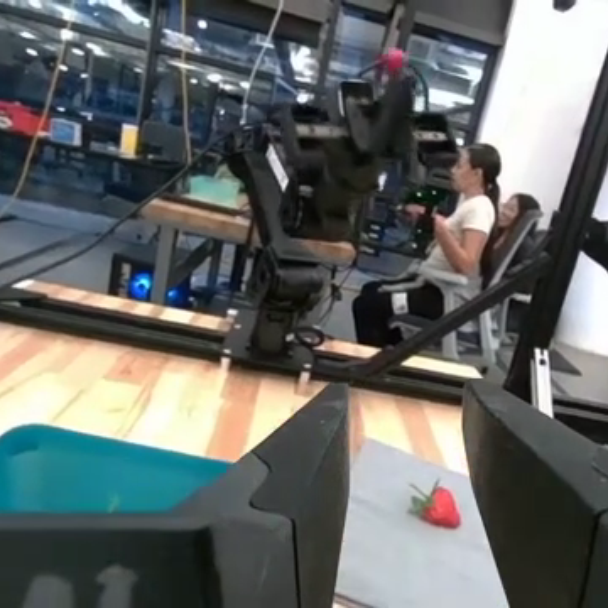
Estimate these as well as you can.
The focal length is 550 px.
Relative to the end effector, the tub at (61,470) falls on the left.
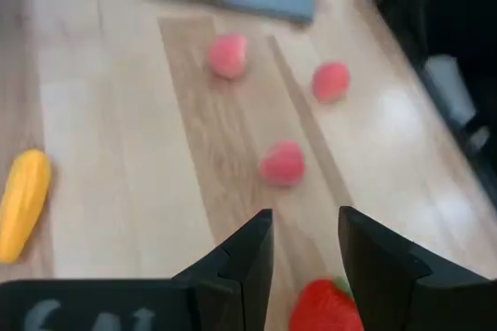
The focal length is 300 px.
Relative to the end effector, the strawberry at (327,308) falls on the right.
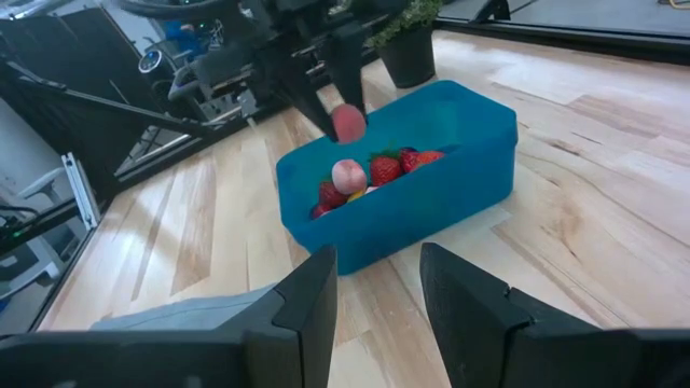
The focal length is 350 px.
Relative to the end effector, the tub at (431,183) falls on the right.
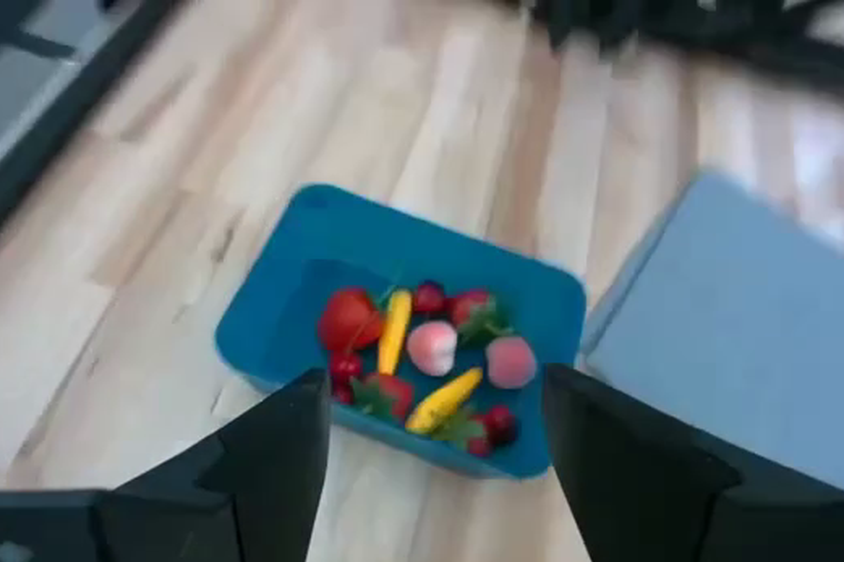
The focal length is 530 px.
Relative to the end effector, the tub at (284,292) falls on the left.
